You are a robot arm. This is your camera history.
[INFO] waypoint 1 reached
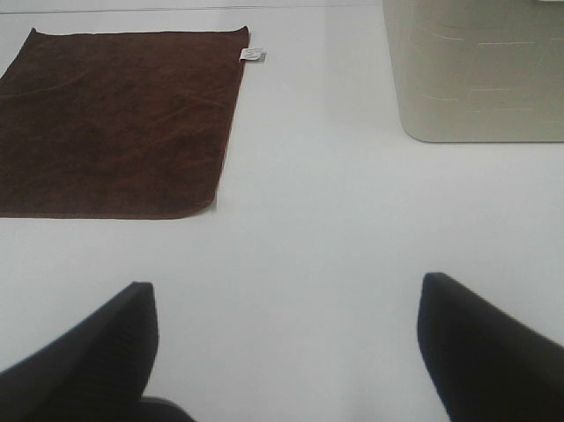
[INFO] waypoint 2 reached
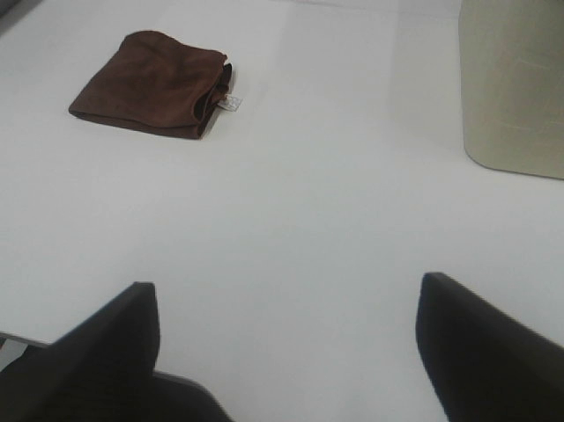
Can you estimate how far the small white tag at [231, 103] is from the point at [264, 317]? It comes to 26.7 cm.
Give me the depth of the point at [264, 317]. 36.8 cm from the camera.
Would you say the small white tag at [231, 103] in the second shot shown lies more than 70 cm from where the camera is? no
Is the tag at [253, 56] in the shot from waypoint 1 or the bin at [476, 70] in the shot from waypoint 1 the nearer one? The bin, I think.
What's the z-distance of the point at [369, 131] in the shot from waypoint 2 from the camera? Approximately 49.9 cm.
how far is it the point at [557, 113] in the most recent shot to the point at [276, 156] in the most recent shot Looks like 26.0 cm.
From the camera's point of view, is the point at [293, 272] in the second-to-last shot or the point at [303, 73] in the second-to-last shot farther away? The point at [303, 73] in the second-to-last shot lies farther out.
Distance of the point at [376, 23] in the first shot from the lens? Roughly 61.8 cm.
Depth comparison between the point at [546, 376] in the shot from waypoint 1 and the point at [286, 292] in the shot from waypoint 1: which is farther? The point at [286, 292] in the shot from waypoint 1 is the more distant one.
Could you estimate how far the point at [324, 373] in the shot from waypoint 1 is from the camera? Close to 33.6 cm.
